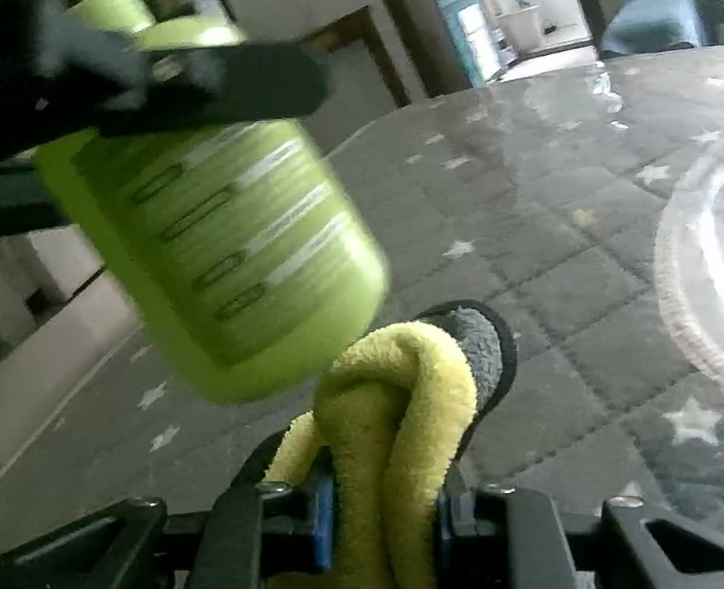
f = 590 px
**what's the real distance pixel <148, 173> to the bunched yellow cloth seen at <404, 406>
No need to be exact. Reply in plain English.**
Pixel <148, 173> and the bunched yellow cloth seen at <404, 406> sit about 73 millimetres from each other.

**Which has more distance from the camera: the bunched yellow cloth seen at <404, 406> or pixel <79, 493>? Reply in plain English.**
From the camera's viewpoint, the farther of pixel <79, 493> and the bunched yellow cloth seen at <404, 406> is pixel <79, 493>.

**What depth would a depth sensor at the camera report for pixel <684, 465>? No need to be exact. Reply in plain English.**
The scene depth at pixel <684, 465> is 156 millimetres.

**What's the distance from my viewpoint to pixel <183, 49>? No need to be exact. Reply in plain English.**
The camera is separated from pixel <183, 49> by 106 millimetres.

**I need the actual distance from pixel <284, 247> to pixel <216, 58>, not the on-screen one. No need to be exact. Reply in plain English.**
The actual distance between pixel <284, 247> and pixel <216, 58> is close to 45 millimetres.

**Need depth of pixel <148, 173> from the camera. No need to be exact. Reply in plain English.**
Judging by eye, pixel <148, 173> is 120 millimetres from the camera.

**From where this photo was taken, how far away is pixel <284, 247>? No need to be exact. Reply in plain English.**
Looking through the camera, pixel <284, 247> is about 132 millimetres away.

